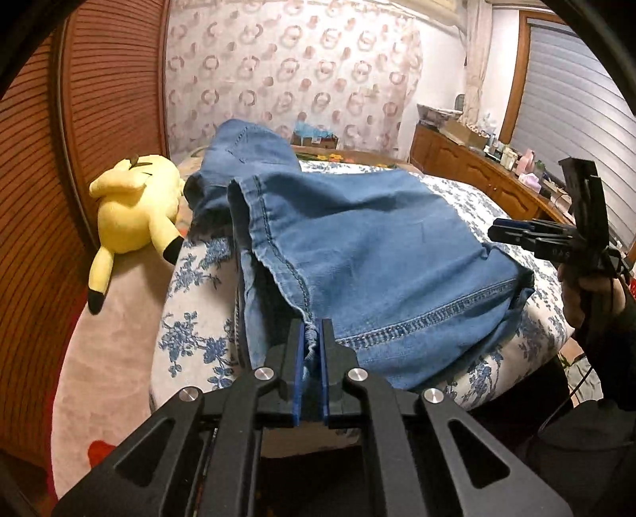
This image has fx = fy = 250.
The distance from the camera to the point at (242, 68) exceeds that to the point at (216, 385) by 124 cm.
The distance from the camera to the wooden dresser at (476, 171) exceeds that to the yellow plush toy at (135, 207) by 91 cm.
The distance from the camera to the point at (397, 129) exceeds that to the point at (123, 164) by 141 cm.
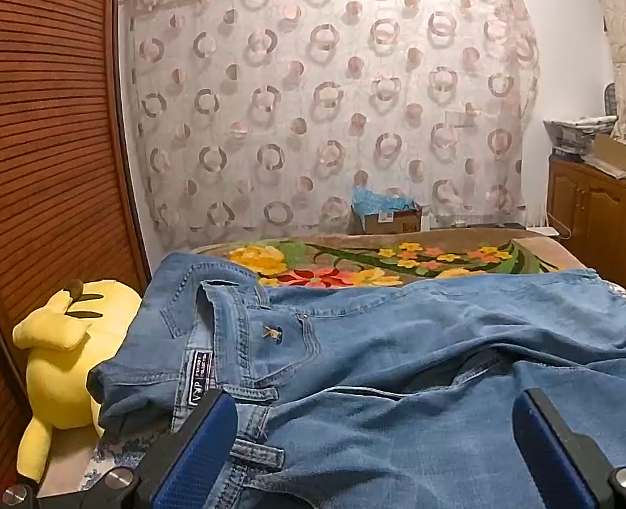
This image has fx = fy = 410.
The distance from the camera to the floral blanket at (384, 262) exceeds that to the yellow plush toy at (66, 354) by 74 cm.
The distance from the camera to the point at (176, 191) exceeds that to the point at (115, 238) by 99 cm.
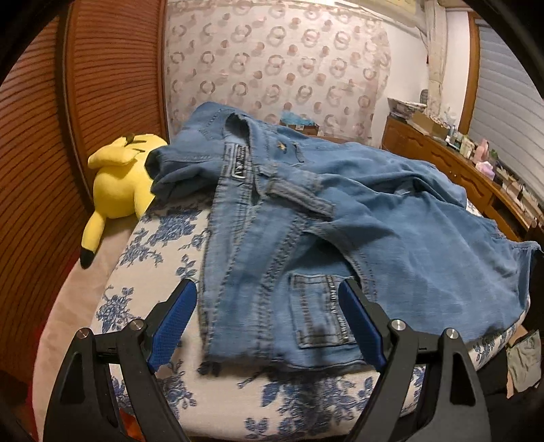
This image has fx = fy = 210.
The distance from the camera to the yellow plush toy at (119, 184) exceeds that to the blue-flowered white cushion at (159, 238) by 22 cm.
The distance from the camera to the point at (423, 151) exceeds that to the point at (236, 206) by 110 cm.
